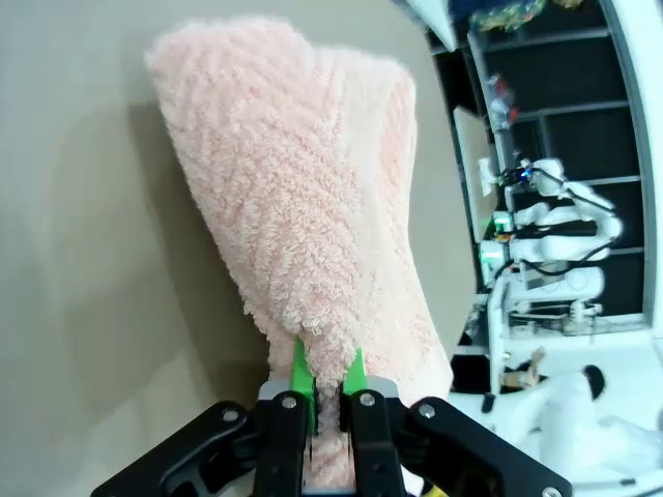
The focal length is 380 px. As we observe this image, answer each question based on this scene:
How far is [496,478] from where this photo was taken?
7.3 cm

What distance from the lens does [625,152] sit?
3262mm

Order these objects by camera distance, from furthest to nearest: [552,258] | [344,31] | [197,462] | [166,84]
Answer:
1. [552,258]
2. [344,31]
3. [166,84]
4. [197,462]

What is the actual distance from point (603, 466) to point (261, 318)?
763 mm

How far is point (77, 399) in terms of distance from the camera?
114 millimetres

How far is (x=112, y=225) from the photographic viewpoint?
137 millimetres

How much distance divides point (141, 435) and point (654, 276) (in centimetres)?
506.5

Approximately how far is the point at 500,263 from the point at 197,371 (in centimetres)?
175.8

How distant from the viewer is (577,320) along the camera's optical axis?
2.277 meters

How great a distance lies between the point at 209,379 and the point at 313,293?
3.38 inches

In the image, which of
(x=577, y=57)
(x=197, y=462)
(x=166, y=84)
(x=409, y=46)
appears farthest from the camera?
(x=577, y=57)

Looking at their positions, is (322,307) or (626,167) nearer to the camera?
(322,307)

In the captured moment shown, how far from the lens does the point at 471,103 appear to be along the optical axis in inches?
144.81

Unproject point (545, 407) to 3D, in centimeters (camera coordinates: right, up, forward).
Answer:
(43.0, -30.5, 62.1)

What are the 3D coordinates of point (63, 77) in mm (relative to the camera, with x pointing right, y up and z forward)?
(-109, 72, 113)

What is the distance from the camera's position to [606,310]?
151.66 inches

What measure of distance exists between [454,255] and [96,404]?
0.605m

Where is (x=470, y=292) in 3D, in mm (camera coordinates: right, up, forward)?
(293, -79, 742)

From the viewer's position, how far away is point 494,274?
170.1 cm

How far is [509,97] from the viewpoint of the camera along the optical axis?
11.469 feet

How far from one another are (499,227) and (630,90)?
2988mm

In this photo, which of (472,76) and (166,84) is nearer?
(166,84)

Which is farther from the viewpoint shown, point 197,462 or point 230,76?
point 230,76
